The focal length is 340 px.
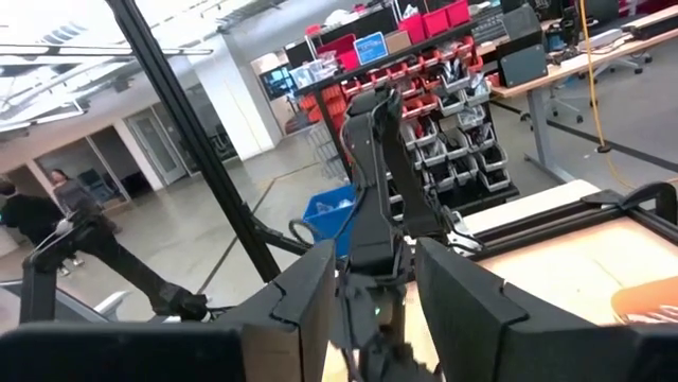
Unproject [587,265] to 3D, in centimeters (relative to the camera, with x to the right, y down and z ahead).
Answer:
(43.5, 12.7, 59.6)

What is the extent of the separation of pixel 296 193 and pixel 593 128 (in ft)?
10.563

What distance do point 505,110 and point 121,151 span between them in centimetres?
566.8

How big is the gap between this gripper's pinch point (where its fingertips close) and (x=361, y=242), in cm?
33.9

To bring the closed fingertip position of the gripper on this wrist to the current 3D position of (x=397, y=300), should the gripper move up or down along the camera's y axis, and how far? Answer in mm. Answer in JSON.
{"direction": "down", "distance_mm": 108}

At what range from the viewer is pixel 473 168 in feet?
7.683

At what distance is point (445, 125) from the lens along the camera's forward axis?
2.344m

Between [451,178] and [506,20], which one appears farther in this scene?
[506,20]

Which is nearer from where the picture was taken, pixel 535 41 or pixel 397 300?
pixel 397 300

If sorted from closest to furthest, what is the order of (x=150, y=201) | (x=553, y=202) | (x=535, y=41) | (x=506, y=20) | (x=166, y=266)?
(x=553, y=202)
(x=535, y=41)
(x=506, y=20)
(x=166, y=266)
(x=150, y=201)

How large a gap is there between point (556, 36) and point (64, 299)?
3.336m

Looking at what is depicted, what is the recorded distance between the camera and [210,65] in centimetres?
541.6

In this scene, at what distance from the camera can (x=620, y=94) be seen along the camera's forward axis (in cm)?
338.4

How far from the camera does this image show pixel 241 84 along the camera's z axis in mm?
5532

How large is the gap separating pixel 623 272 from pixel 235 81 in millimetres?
5737

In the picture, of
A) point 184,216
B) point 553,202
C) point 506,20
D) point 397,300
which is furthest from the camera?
point 184,216

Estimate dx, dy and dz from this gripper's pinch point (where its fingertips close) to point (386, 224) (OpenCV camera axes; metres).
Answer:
(0.049, 0.022, 0.334)

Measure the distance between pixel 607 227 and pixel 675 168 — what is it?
2.118 metres

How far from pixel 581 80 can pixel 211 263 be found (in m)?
4.720

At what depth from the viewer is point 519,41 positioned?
2.029 m

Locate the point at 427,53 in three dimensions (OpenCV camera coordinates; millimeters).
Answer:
(549, -878, 2147)

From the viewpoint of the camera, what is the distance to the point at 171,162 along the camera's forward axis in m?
5.668

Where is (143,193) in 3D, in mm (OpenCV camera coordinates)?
(-3251, 7, 5619)

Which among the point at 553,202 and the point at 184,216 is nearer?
the point at 553,202

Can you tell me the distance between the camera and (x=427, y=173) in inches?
93.33

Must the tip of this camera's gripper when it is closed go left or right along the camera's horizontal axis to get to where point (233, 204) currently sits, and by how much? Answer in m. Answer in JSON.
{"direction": "left", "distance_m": 0.226}

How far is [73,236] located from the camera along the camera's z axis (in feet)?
2.193
